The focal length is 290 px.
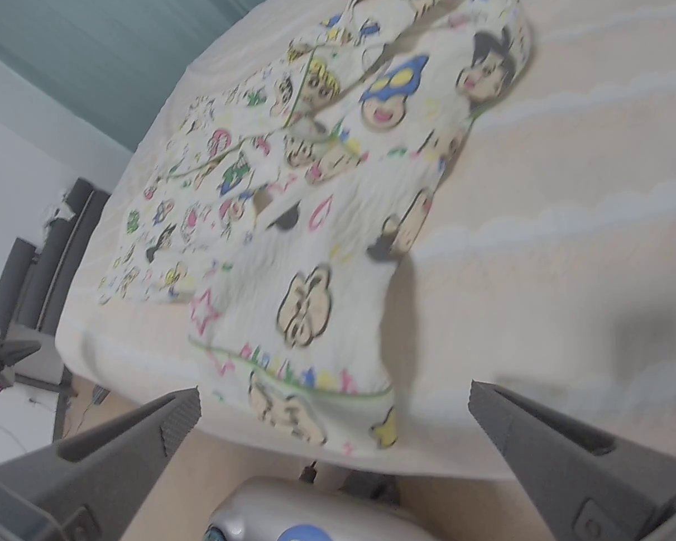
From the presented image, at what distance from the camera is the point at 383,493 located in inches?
15.89

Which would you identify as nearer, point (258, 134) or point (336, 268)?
point (336, 268)

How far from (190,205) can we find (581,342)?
1.244ft

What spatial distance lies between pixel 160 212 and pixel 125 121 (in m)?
2.24

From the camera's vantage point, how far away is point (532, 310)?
0.353ft

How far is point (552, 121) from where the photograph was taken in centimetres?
12.7

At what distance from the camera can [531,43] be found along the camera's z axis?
150mm

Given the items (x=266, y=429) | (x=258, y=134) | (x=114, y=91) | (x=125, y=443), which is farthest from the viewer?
(x=114, y=91)

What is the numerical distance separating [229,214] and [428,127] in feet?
0.62

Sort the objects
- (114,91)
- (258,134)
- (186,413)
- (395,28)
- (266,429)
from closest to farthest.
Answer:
1. (186,413)
2. (266,429)
3. (395,28)
4. (258,134)
5. (114,91)

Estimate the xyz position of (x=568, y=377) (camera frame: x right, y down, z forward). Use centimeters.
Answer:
(8.8, 4.2, 9.1)

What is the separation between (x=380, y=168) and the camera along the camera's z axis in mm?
163

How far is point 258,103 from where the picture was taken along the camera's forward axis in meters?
0.32

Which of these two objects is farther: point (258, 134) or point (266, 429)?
point (258, 134)

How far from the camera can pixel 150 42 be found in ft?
4.02

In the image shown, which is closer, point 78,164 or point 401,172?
point 401,172

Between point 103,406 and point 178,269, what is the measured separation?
5.706ft

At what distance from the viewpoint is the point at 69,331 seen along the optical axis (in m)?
0.52

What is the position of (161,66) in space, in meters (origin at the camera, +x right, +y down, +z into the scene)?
(-1.133, -1.288, 1.389)

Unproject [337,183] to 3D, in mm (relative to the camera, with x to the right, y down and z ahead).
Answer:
(0, -52, 170)

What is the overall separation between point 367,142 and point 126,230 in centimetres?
49.9

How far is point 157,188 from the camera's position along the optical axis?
0.41m

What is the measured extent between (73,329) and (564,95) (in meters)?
0.85
